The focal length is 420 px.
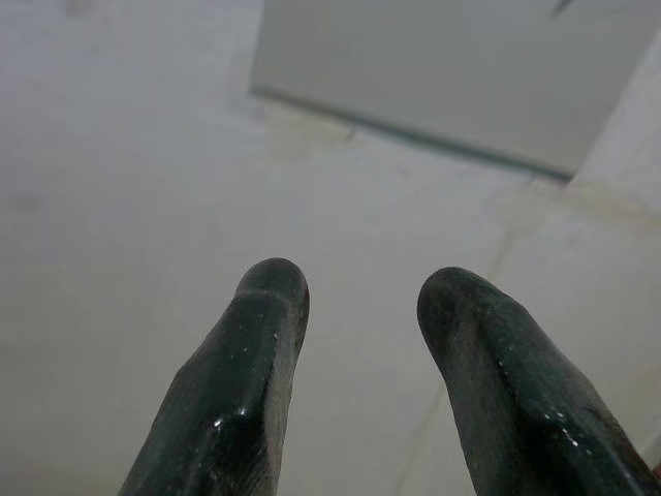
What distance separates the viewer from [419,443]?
53.3 centimetres

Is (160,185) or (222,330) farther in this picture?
(160,185)

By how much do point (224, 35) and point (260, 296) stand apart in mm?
315

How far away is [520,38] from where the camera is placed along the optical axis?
1.047 feet

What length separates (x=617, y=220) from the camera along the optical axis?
390 mm

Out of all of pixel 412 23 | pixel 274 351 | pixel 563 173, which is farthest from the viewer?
pixel 563 173

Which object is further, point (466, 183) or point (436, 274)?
point (466, 183)

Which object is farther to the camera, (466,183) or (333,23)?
(466,183)

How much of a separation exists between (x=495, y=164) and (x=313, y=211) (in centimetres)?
16.7

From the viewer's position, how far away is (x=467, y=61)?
0.328 meters

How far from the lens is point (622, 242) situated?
0.401m

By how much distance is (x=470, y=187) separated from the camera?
1.241 ft

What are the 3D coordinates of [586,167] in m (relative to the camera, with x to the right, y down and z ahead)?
(0.220, -0.069, 0.367)

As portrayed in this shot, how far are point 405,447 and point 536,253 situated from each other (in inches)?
11.88

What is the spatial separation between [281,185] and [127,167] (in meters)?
0.141

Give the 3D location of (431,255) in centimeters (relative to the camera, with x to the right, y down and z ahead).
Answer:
(9.4, 0.9, 41.2)

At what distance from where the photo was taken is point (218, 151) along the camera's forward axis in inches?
14.61

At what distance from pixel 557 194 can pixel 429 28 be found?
186 mm

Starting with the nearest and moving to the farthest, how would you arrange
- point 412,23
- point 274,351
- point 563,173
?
point 274,351, point 412,23, point 563,173

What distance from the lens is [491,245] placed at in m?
0.406

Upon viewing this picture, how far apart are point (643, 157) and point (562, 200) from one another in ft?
0.237

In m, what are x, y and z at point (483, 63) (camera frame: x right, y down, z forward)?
(0.117, -0.143, 0.328)

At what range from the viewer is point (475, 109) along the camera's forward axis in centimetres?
34.5
